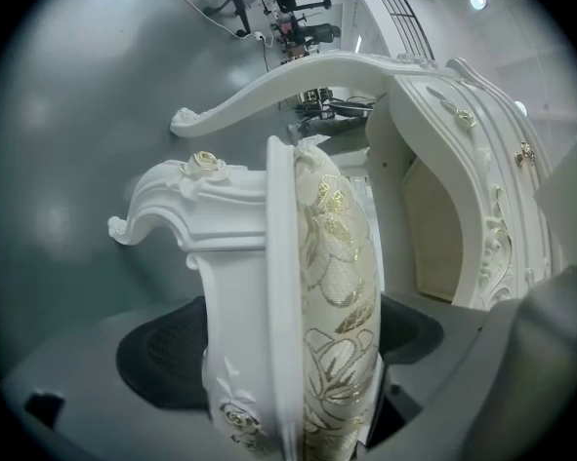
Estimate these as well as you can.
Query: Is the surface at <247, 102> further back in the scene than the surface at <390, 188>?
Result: no
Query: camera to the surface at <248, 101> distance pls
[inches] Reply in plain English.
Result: Somewhere near 10.7 inches.
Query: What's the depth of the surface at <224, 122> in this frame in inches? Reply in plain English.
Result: The camera is 12.7 inches from the surface at <224, 122>.
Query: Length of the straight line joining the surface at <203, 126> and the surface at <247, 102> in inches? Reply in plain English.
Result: It comes to 5.6 inches.
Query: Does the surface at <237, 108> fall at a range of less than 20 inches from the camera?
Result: yes
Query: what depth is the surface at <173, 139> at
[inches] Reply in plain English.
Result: Approximately 13.5 inches.
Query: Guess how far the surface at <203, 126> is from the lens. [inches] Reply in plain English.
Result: 12.6 inches or so.
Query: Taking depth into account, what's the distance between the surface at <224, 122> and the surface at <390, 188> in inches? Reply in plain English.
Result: It comes to 20.4 inches.
